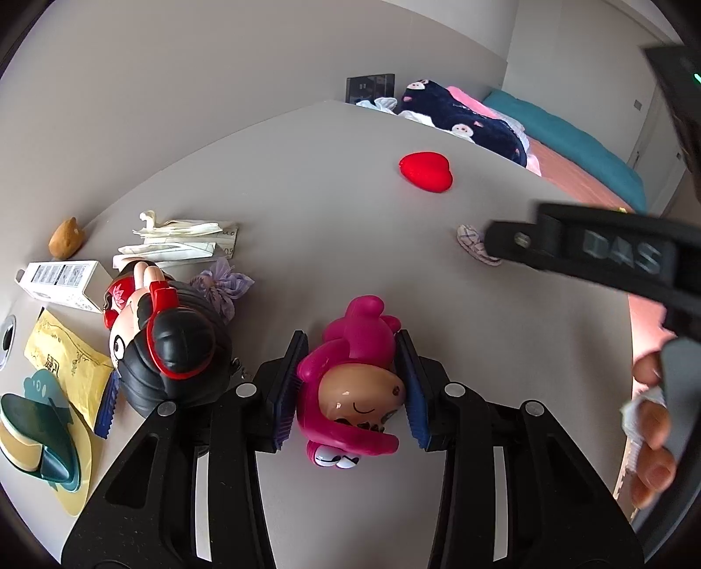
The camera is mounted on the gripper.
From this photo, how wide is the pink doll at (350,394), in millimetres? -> 34 mm
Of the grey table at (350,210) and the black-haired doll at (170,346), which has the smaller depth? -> The black-haired doll
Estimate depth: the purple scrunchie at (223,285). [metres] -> 0.130 m
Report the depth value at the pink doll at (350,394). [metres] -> 0.079 m
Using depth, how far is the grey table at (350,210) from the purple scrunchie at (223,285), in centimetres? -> 10.8 cm
